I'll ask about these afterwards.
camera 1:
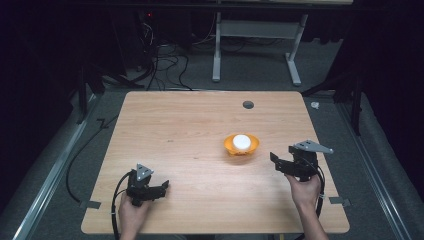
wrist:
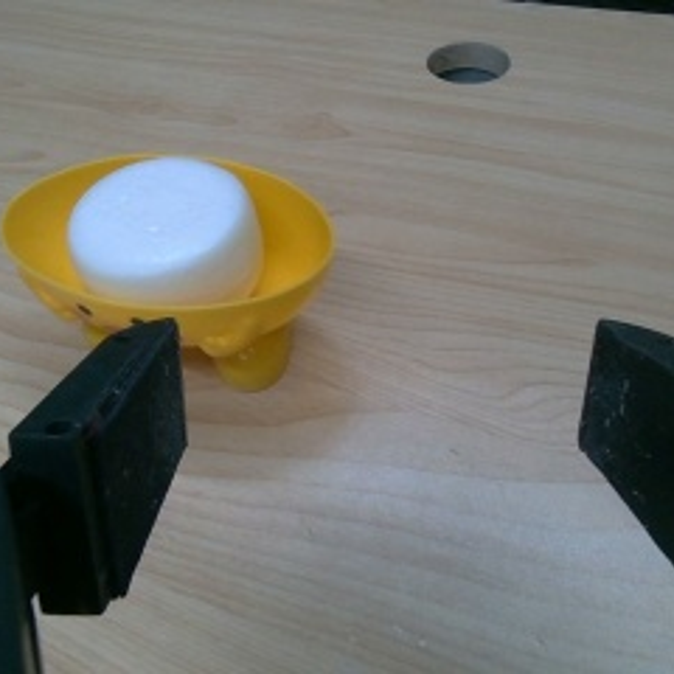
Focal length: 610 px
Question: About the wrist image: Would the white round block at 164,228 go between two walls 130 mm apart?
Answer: Yes.

